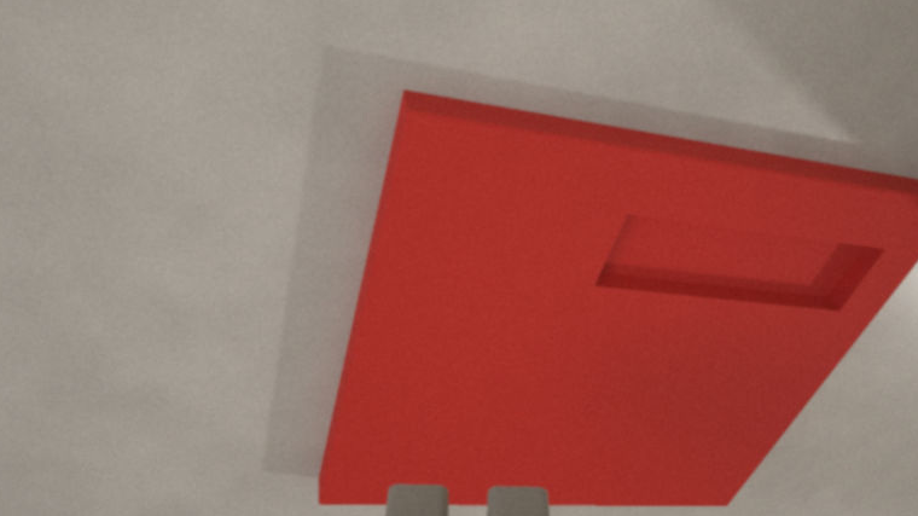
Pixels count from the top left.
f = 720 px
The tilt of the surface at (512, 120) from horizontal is 90°.
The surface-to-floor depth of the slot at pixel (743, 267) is 0.005 m.
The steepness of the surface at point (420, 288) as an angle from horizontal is 0°.
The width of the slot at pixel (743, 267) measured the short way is 0.020 m.
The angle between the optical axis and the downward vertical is 39°.
